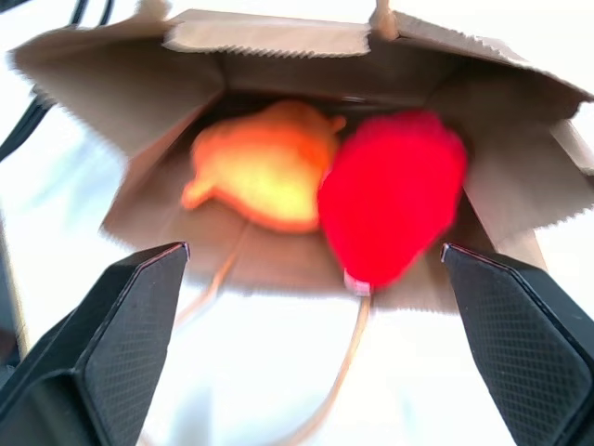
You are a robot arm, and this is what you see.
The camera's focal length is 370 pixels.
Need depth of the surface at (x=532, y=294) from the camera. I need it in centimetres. Close to 6.6 centimetres.
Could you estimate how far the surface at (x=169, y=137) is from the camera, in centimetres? Close to 16.6 centimetres.
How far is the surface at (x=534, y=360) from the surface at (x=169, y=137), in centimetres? 15.5 centimetres
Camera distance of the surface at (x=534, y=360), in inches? I'd say 2.5 inches.
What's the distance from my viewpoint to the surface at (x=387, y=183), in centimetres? About 14.1 centimetres.
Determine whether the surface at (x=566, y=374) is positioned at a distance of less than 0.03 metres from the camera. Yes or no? no
